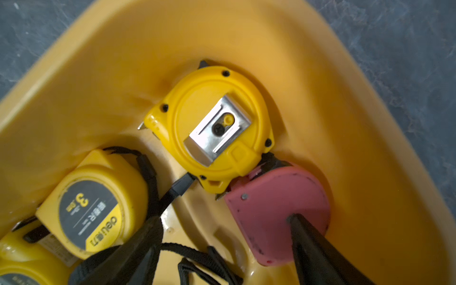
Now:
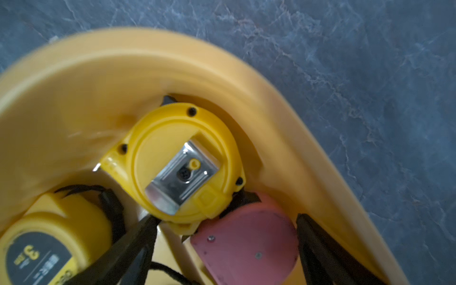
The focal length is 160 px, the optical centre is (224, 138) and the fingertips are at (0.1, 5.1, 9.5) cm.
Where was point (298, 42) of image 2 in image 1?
[342, 30]
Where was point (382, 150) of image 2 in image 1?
[423, 142]
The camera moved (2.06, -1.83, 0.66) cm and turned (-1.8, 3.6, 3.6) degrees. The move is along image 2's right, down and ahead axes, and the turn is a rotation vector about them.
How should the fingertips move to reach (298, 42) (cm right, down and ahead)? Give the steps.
Match in image 1: (342, 30)
Lens distortion: small
Corrected for the turn = (342, 30) rotated by (1.8, -3.6, -3.6) degrees = (323, 20)
Shift in x = 323 - 298 = 25 px
Pixels from centre = 323 - 224 = 99 px
Depth = (focal length * move right - pixels from centre * move ahead) / shift = (160 * 2.06 - 99 * 0.66) / 25 = (329.6 - 65.34) / 25 = 264.26 / 25 = 10.6 cm
Right of the camera ≈ 4.9 cm
Down from the camera ≈ -5.9 cm
Offset = (right, down, depth) - fingertips = (4.9, -5.9, 10.6) - (0.1, 5.1, 9.5) = (4.8, -11.0, 1.1) cm
Between the fingers? no
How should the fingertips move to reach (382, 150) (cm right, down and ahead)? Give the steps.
Match in image 1: (423, 142)
Lens distortion: small
Corrected for the turn = (423, 142) rotated by (1.8, -3.6, -3.6) degrees = (399, 126)
Shift in y = 126 - 150 = -24 px
Pixels from centre = 126 - 138 = -12 px
Depth = (focal length * move down - pixels from centre * move ahead) / shift = (160 * (-1.83) - (-12) * 0.66) / (-24) = (-292.8 - (-7.92)) / (-24) = -284.88 / (-24) = 11.9 cm
Right of the camera = (x - centre x) * depth / focal length = (382 - 224) * 11.9 / 160 = 11.8 cm
Down from the camera = (y - centre y) * depth / focal length = (150 - 138) * 11.9 / 160 = 0.9 cm
Offset = (right, down, depth) - fingertips = (11.8, 0.9, 11.9) - (0.1, 5.1, 9.5) = (11.7, -4.2, 2.4) cm
Between the fingers? no
